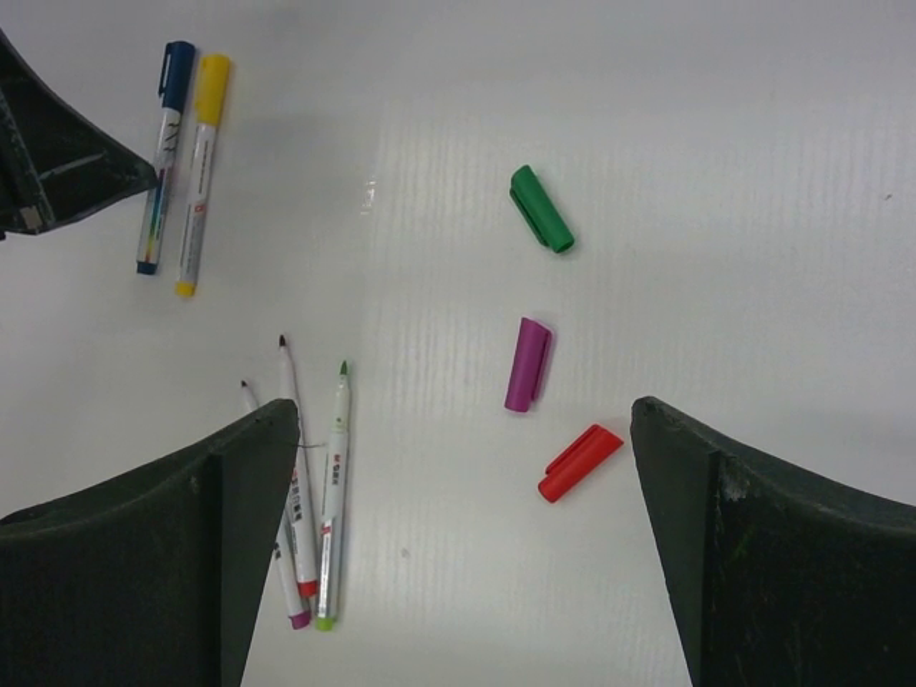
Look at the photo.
### Does the hand's line of travel pass the red cap located at <596, 444> at a distance of 5 cm or less?
No

### whats the distance gripper tips -> the blue cap located at <179, 53>
I need it in cm. Digits only.
31.2

### Is the green cap located at <525, 189> to the gripper's left or to its right?
right

### Right or left: which way to slide the gripper toward the white pen located at <338, 442>?
left

